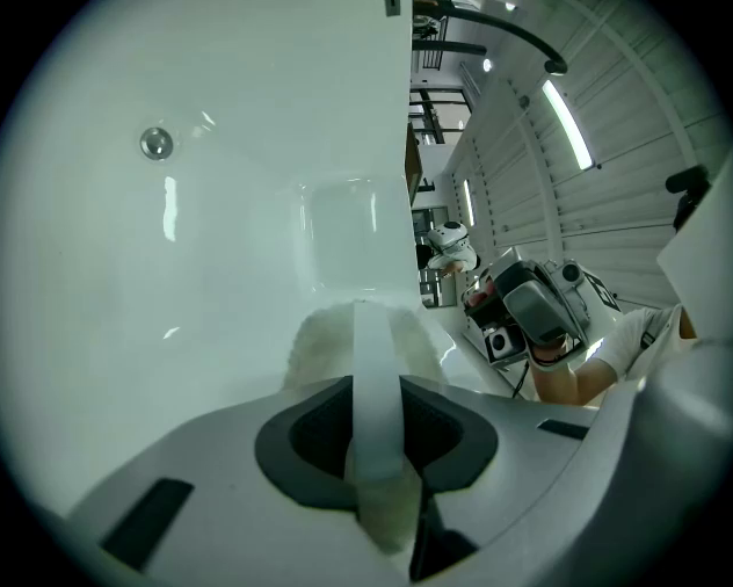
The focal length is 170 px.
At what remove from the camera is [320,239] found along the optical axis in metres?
0.627

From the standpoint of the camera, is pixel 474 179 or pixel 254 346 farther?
pixel 474 179

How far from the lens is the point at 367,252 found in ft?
2.214

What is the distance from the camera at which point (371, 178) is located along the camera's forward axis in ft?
2.097

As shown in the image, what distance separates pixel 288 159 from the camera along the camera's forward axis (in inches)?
16.74

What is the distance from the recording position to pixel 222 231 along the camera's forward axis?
0.292 meters

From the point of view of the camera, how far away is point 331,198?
61.8 centimetres

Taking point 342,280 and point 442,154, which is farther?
point 442,154

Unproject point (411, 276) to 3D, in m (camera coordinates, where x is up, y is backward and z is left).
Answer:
(0.071, -0.725, -0.189)

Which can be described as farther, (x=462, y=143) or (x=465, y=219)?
(x=465, y=219)

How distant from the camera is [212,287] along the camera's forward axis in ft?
0.885

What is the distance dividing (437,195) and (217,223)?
21.411 ft

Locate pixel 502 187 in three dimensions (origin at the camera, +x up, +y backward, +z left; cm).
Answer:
(208.5, -260.7, -267.1)

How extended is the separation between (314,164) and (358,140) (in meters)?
0.164

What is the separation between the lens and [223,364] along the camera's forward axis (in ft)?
0.891

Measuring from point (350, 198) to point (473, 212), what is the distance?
4.857 metres

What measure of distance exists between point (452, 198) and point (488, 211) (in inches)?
87.12

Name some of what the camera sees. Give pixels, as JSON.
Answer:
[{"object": "fluffy white cloth", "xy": [327, 346]}, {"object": "flat white strap", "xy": [377, 369]}]
